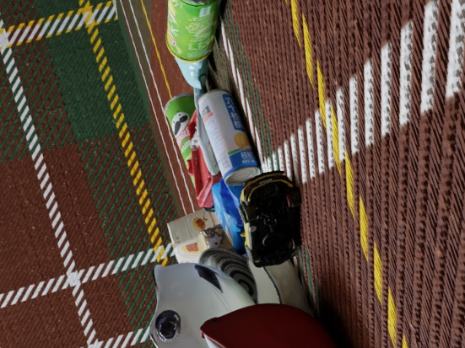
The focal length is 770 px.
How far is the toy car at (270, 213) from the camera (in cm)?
93.7
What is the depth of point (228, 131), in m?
1.082
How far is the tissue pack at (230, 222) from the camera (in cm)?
122.3
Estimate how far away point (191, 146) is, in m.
1.389
